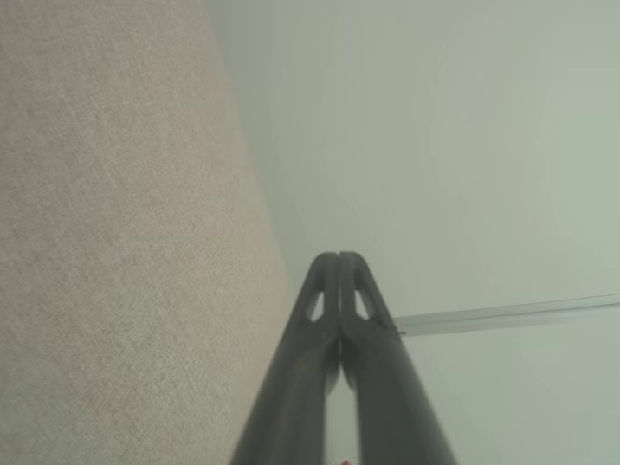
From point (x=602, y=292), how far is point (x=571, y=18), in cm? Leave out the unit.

58

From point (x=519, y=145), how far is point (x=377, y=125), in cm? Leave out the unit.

26

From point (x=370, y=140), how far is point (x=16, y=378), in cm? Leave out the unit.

69

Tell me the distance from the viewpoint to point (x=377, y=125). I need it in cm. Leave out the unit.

76

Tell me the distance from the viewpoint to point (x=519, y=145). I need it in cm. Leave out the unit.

75

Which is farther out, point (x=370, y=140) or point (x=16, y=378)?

point (x=370, y=140)

